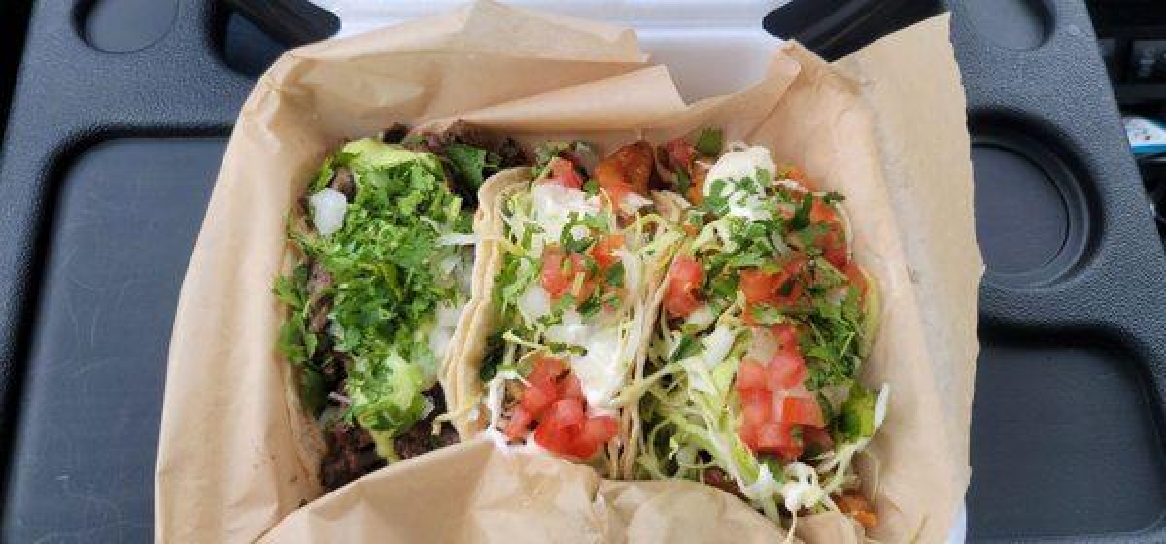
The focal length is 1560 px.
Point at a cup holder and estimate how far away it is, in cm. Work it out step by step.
Pixel: (1027, 204)
Edges: (1001, 121), (1048, 282)
Size in the image = sqrt((1048 - 1001)^2 + (282 - 121)^2) = 168 px
Physical size ≈ 7.3 cm
Distance = focal length * physical size / size in the image = 1560 * 7.3 / 168 = 67.8 cm
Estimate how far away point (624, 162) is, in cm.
64.0
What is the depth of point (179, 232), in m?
0.654
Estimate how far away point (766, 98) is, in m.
0.638
